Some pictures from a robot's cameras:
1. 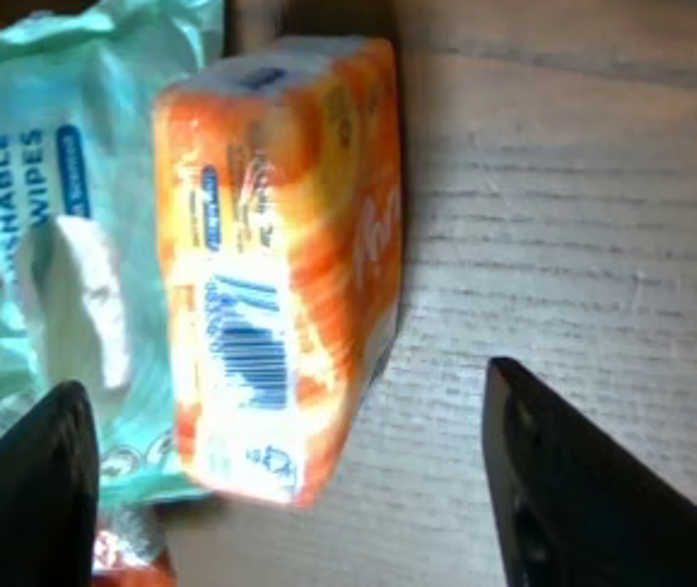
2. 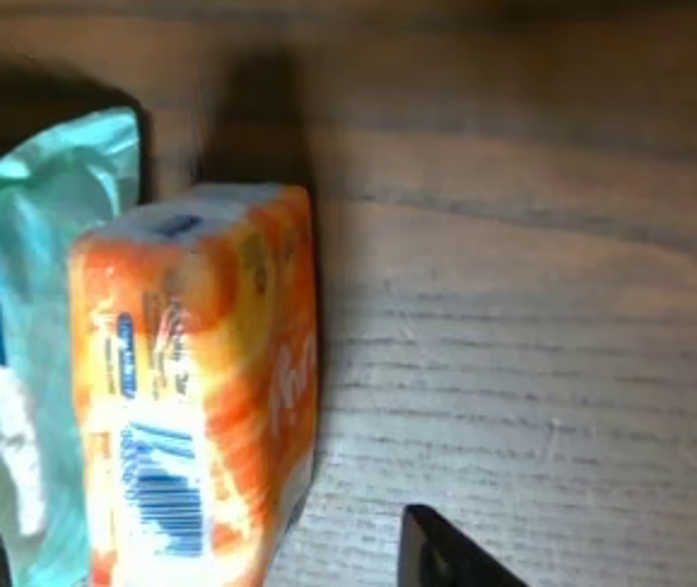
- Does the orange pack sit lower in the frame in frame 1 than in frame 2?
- No
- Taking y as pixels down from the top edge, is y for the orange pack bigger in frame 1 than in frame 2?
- No
